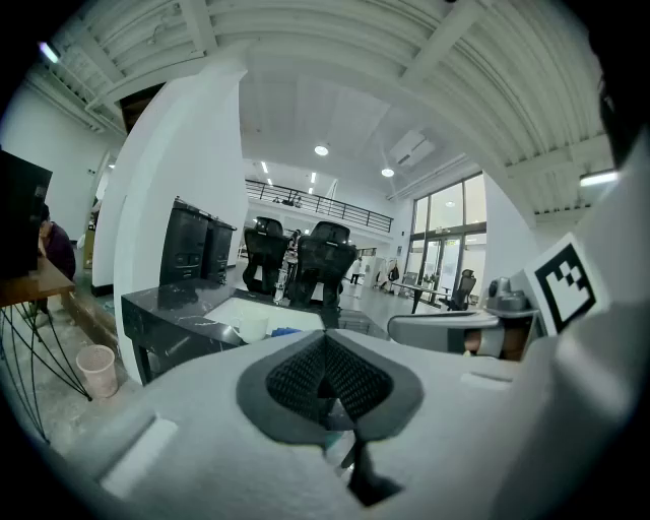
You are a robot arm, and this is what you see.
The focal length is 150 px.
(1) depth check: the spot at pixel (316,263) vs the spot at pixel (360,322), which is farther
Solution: The spot at pixel (316,263).
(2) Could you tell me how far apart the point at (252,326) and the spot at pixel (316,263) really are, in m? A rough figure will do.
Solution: ~0.9 metres.
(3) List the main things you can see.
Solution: I can see office chairs, a dark marble-look table, a pale bin, black cabinets, a person at the left, large windows, ceiling lights, a railing, a black and white square marker and part of a gripper.
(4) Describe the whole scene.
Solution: This is a wide, fisheye view of a bright, open indoor space with white walls, a high ceiling and tall windows. A dark table with a marble-like surface stands near the middle, with black office chairs behind it, and a railing runs along an upper level in the background. Pale gripper parts fill the bottom of the view, and a person is partly visible at the left.
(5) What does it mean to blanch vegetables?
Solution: Boil them briefly, then cool them in ice water.
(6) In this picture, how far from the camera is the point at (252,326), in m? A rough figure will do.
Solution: ~0.3 metres.
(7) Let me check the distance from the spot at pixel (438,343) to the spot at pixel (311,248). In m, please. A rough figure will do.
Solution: ~1.2 metres.
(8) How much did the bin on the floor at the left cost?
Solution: I can't tell what the bin cost from a photo.
